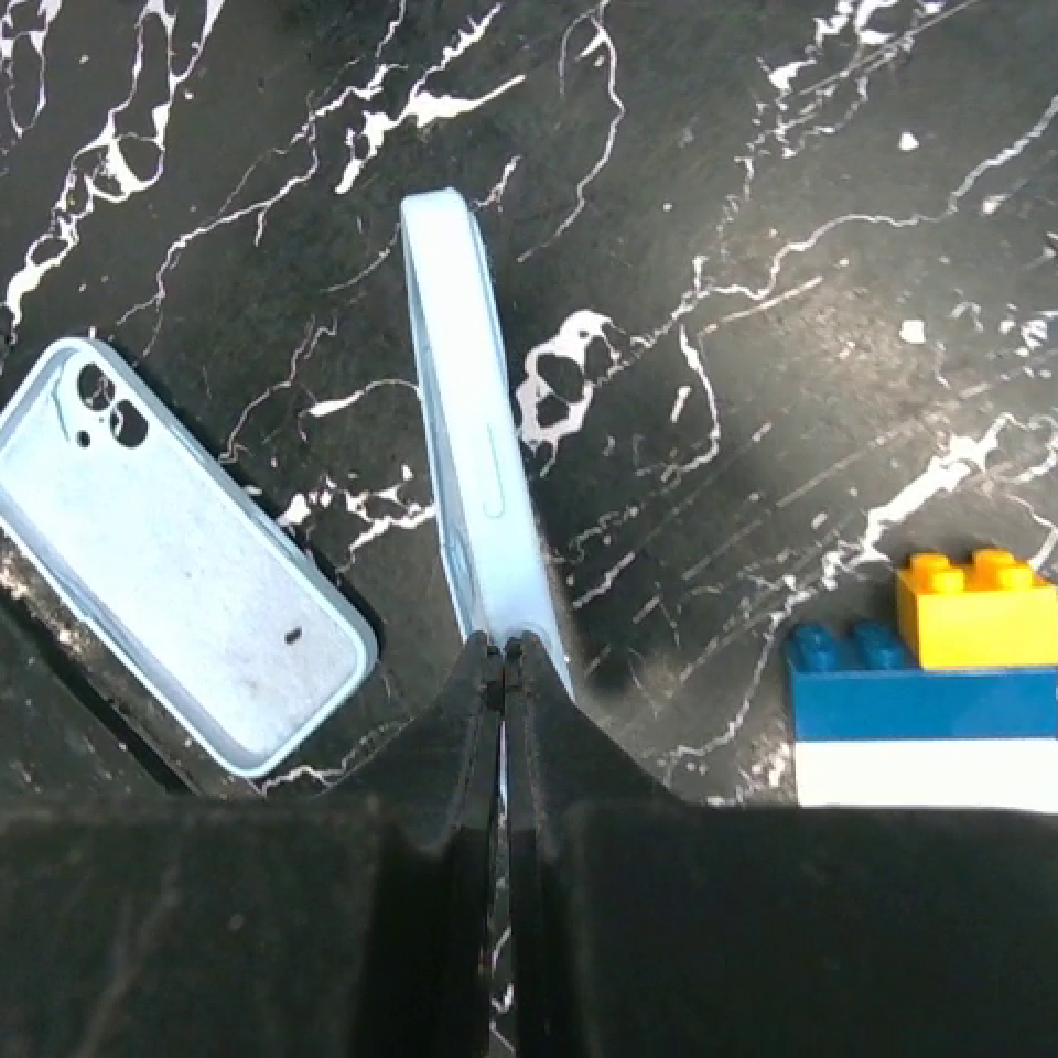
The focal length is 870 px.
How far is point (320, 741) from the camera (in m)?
0.299
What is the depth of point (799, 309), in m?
0.238
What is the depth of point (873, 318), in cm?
23.4
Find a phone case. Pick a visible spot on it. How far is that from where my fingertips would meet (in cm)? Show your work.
Where the fingertips would meet: at (506, 653), depth ~ 14.9 cm
Phone case: at (113, 501), depth ~ 29.7 cm
Ahead = object depth - fingertip depth = 29.7 - 14.9 = 14.8 cm
Right of the fingertips ~ -13.7 cm
Down from the fingertips ~ -3.2 cm
Total distance = sqrt(ahead**2 + right**2 + down**2) = sqrt(14.8**2 + (-13.7)**2 + (-3.2)**2) = 20.4 cm
